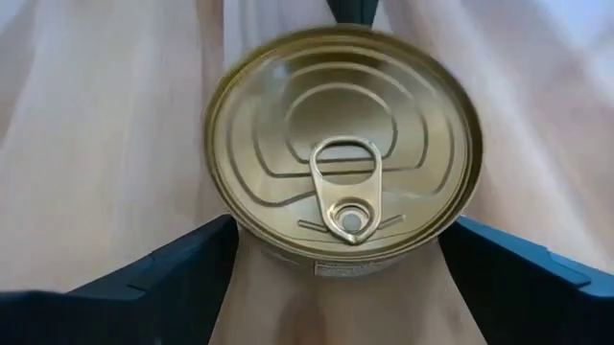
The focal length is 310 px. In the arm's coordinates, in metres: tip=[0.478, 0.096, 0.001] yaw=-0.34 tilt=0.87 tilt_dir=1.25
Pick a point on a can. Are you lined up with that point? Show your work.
Can: pixel (341, 152)
Where the gripper would land, going straight down: (343, 224)
Offset right in the picture ≈ -0.002 m
Offset up in the picture ≈ 0.012 m
Picture right, in the arm's axes = (cos(yaw), sin(yaw)) = (cos(-0.34), sin(-0.34)) = (0.943, -0.333)
Picture up, in the arm's axes = (-sin(yaw), cos(yaw)) = (0.333, 0.943)
Move = offset right × picture right + offset up × picture up = -0.002 × (0.943, -0.333) + 0.012 × (0.333, 0.943) = (0.002, 0.012) m
New position = tip + move = (0.478, 0.096) + (0.002, 0.012) = (0.480, 0.108) m
Length of the move = √(0.002² + 0.012²) = 0.012 m
Lined up (within 0.02 m)? 0.012 < 0.02, so yes
